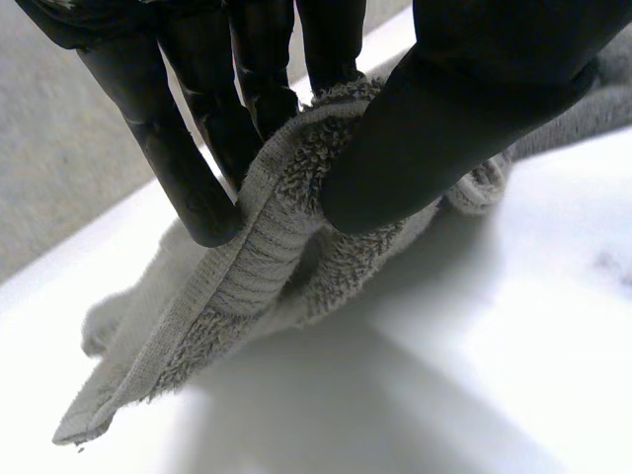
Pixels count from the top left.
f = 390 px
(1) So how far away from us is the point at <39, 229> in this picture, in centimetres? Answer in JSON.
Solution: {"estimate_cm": 61.3}
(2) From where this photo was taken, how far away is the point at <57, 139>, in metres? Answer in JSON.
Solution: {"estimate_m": 0.595}
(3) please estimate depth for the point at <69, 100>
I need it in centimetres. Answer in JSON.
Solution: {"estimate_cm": 59.0}
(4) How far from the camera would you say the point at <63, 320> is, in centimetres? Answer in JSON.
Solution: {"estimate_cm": 41.7}
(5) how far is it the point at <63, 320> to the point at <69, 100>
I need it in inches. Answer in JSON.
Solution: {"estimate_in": 14.3}
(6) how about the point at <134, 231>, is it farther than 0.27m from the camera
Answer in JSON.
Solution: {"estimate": true}
